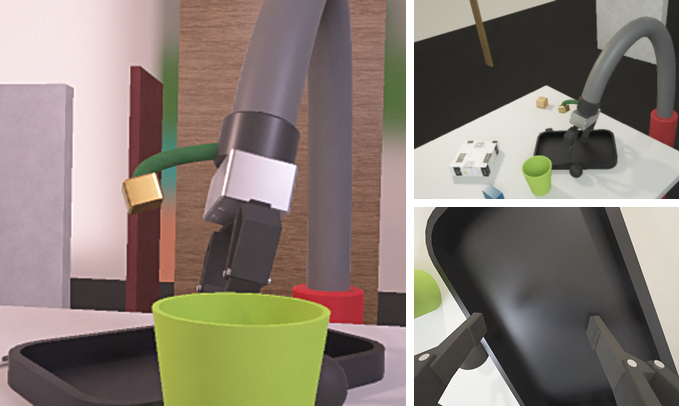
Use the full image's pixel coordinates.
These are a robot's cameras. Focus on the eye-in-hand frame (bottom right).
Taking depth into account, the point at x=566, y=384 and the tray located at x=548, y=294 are 5 inches apart.
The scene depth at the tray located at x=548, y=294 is 5 inches.
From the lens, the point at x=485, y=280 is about 5 inches away.
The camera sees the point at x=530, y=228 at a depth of 4 inches.
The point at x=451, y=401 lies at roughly 9 inches from the camera.
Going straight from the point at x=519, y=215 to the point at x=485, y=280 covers 3 inches.
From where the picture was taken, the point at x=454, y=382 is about 8 inches away.
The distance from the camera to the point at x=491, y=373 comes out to 7 inches.
